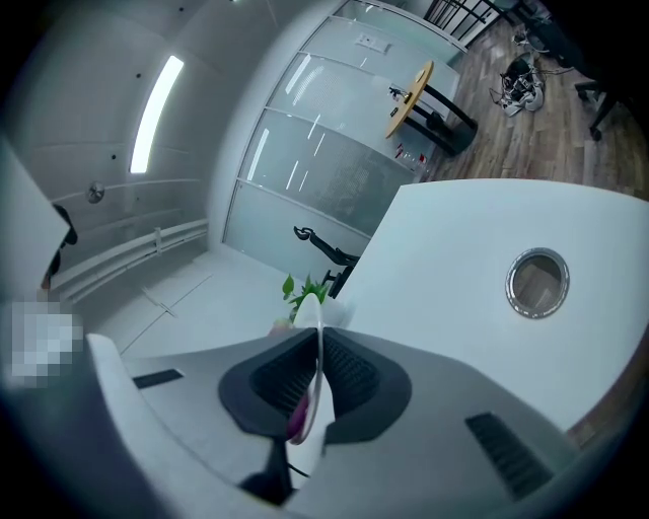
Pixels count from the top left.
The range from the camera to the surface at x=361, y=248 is 221 cm.
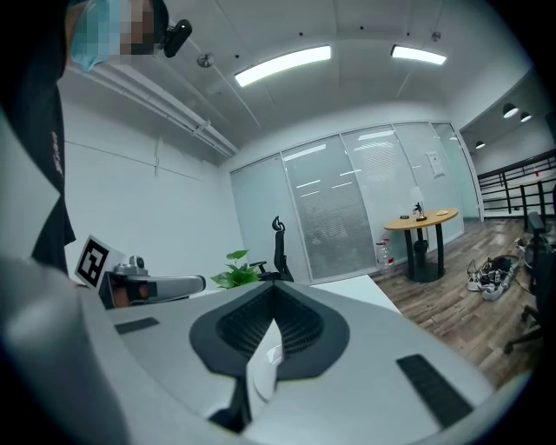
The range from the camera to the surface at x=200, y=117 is 140 cm.
